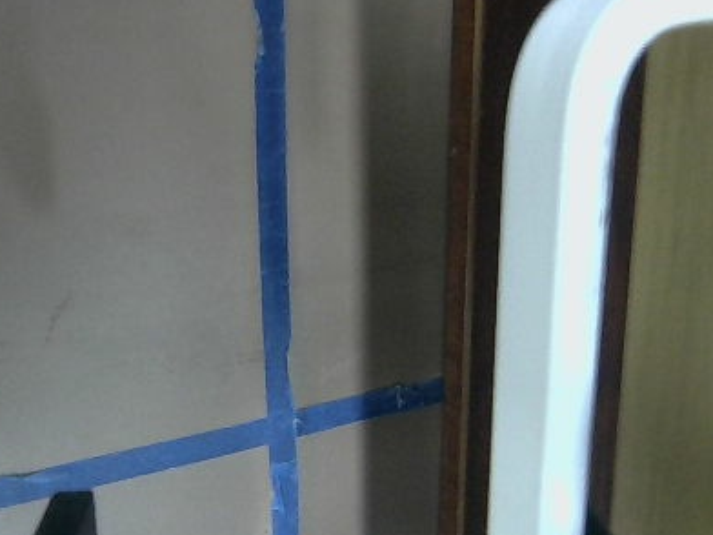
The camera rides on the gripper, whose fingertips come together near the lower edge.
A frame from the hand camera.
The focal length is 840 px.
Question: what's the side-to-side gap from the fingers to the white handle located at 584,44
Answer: Around 4 cm to the right.

